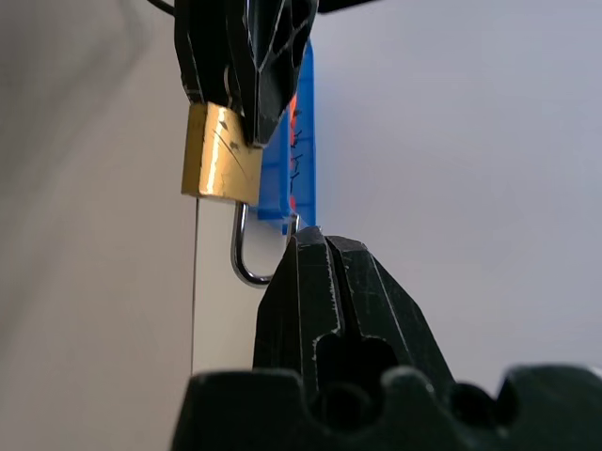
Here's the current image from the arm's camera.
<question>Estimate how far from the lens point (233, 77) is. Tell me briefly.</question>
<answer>Point (233, 77) has a depth from the camera of 10.2 cm.</answer>
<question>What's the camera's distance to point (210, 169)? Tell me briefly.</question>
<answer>Point (210, 169) lies at roughly 9.0 cm from the camera.</answer>
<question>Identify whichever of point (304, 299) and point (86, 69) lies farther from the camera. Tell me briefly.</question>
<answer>Of point (304, 299) and point (86, 69), the one with the larger depth is point (86, 69).</answer>
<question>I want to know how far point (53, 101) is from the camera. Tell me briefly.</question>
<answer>From the lens, point (53, 101) is about 17.8 cm away.</answer>
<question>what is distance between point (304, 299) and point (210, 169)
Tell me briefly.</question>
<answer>From point (304, 299) to point (210, 169) it is 4.3 cm.</answer>
